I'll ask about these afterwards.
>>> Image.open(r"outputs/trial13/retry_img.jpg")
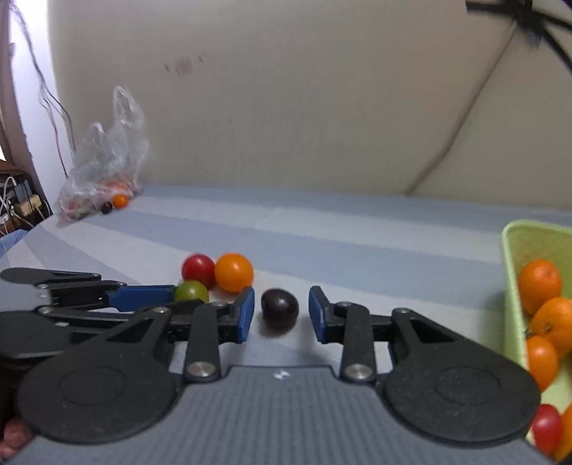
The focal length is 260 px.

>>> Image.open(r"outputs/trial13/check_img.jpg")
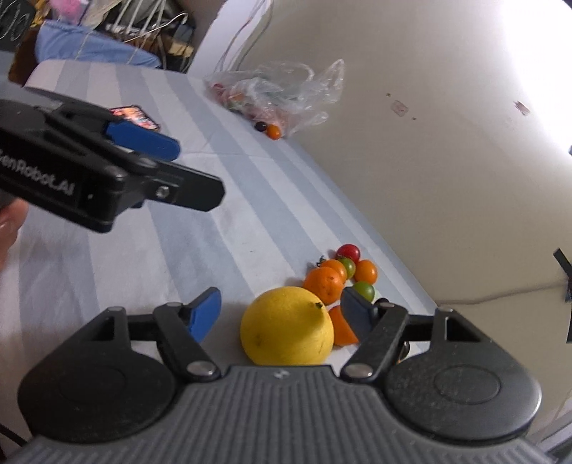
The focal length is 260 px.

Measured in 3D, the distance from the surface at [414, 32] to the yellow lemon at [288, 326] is 603 millimeters.
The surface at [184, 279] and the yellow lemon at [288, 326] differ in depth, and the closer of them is the yellow lemon at [288, 326].
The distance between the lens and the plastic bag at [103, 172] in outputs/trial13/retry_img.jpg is 434 millimeters.
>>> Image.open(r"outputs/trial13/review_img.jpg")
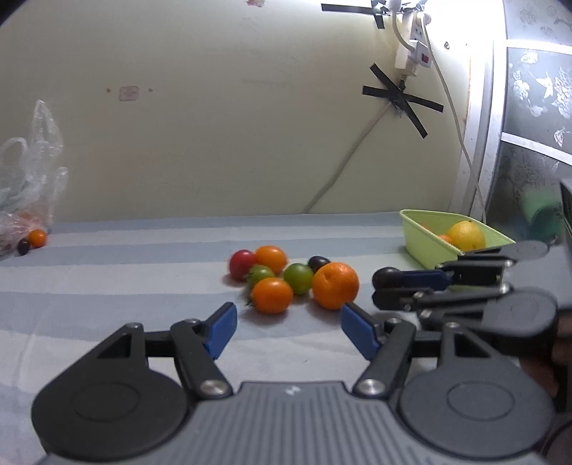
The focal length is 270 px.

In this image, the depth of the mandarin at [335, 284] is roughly 222 millimeters.
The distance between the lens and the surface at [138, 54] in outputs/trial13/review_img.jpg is 299 millimeters.
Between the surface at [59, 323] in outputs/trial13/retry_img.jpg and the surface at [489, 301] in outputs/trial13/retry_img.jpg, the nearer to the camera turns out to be the surface at [59, 323] in outputs/trial13/retry_img.jpg.
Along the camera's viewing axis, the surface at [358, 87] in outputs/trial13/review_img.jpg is 436 millimeters out.
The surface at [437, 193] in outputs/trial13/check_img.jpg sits 428 millimeters from the camera.
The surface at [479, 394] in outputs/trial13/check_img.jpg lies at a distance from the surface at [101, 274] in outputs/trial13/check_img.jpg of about 197 millimeters.
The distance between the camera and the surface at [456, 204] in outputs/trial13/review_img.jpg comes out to 621 millimeters.
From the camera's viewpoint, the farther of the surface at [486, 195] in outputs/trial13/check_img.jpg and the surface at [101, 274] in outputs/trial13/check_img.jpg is the surface at [486, 195] in outputs/trial13/check_img.jpg.
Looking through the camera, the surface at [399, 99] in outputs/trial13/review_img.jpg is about 460 millimeters away.
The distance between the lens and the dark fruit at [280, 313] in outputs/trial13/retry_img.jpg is 154 millimeters.
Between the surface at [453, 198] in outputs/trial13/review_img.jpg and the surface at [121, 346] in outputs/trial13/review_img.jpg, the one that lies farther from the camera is the surface at [453, 198] in outputs/trial13/review_img.jpg.
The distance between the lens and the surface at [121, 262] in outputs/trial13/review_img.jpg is 263 millimeters.
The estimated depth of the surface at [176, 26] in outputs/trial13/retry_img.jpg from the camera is 321 millimeters.
